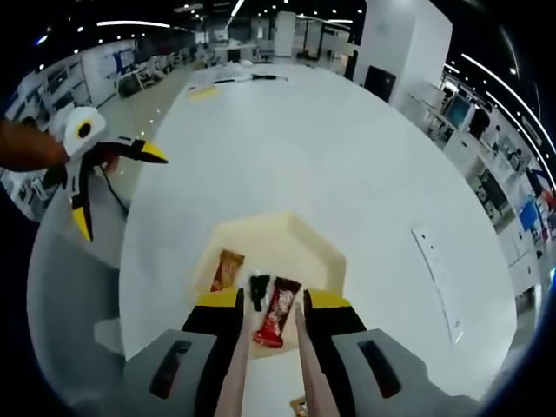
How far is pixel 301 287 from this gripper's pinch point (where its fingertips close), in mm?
129

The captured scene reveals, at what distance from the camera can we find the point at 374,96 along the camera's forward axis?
900mm

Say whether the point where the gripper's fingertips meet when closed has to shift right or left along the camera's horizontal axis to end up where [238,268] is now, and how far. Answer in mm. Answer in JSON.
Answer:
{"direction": "left", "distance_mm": 63}

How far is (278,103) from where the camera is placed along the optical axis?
2.021 ft

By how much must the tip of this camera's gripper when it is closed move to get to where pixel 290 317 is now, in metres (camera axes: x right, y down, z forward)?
(0.009, 0.089, 0.090)

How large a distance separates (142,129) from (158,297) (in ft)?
10.348

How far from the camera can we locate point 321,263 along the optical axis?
0.262 metres

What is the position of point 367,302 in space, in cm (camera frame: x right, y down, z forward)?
(14.2, 14.3, 23.3)

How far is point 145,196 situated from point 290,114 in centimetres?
50.3

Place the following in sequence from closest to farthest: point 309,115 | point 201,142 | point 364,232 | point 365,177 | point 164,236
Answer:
point 164,236, point 364,232, point 365,177, point 201,142, point 309,115

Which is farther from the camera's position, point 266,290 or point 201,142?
point 201,142

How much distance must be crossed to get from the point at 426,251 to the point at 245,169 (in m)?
0.432

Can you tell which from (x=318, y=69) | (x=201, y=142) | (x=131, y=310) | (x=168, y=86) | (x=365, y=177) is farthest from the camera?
(x=168, y=86)

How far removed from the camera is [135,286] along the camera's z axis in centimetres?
22.0

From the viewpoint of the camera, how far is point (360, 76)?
2.166 meters

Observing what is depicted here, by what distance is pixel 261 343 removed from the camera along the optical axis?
0.606 ft

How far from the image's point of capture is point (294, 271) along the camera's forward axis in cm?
25.6

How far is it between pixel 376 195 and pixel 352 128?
1.016 feet

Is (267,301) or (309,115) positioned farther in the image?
(309,115)

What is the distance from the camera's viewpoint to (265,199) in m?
0.340

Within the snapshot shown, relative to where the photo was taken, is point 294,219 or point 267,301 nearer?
point 267,301

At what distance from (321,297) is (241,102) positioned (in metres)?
0.714

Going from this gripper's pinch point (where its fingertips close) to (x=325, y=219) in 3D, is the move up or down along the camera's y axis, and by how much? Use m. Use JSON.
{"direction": "up", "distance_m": 0.039}

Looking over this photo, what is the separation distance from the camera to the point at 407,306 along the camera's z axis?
0.224 meters

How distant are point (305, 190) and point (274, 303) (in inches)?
8.75

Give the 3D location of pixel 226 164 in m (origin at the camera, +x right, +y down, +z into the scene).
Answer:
(-0.109, -0.101, 0.391)

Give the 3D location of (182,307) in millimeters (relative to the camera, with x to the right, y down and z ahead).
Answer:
(-134, 141, 216)
